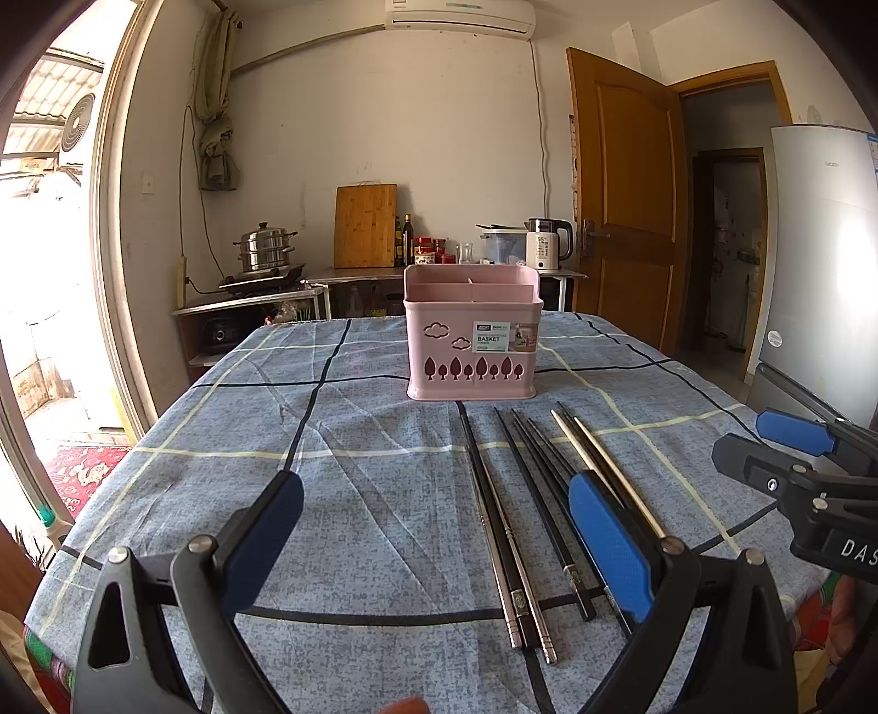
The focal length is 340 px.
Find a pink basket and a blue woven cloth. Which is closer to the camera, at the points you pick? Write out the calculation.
Pink basket: pixel (471, 318), depth ~ 34.2 cm
Blue woven cloth: pixel (379, 603), depth ~ 15.3 cm
Compare the depths: 15.3 < 34.2
Answer: blue woven cloth
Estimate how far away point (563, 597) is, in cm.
15.2
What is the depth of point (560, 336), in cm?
57.9
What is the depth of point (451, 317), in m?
0.342
